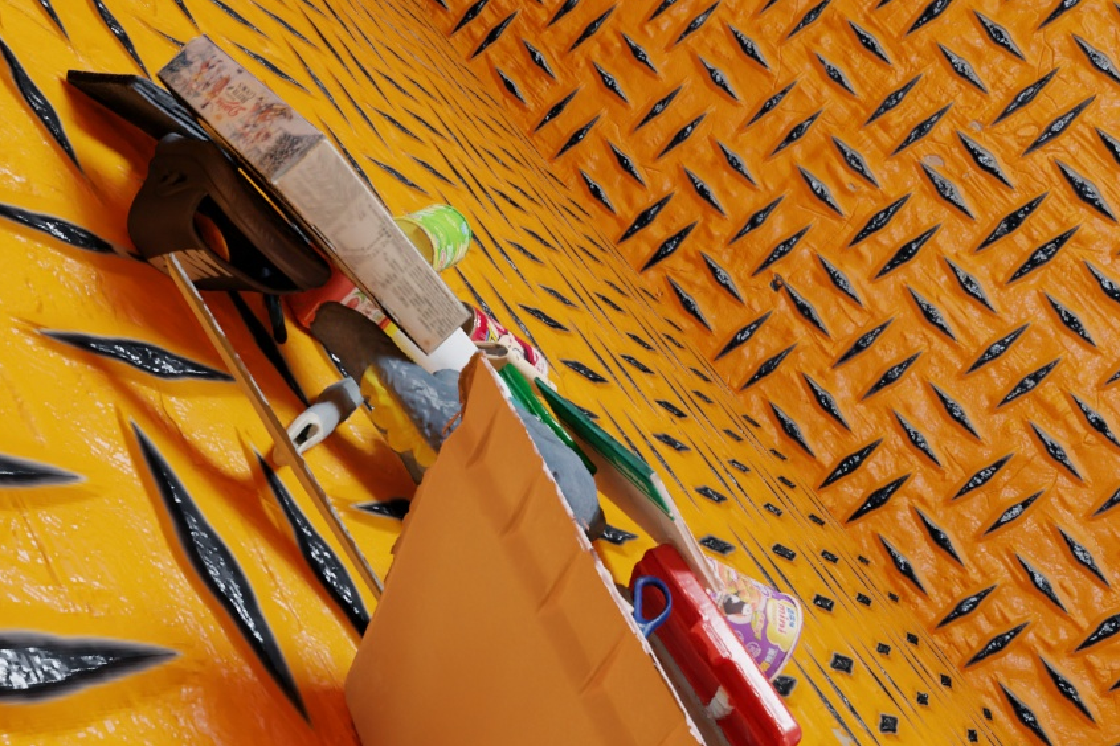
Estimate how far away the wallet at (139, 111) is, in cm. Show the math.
Opposite edges: (67, 73), (212, 142)
Physical size ≈ 11.9 cm
Size in the image = sqrt((212 - 67)^2 + (142 - 73)^2) = 161 px
Focal length ≈ 1210 px
Distance from the camera = focal length * physical size / size in the image = 1210 * 11.9 / 161 = 89.4 cm
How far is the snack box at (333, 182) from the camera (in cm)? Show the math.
Opposite edges: (185, 47), (473, 351)
Physical size ≈ 27.1 cm
Size in the image = sqrt((473 - 185)^2 + (351 - 47)^2) = 419 px
Distance from the camera = focal length * physical size / size in the image = 1210 * 27.1 / 419 = 78.3 cm
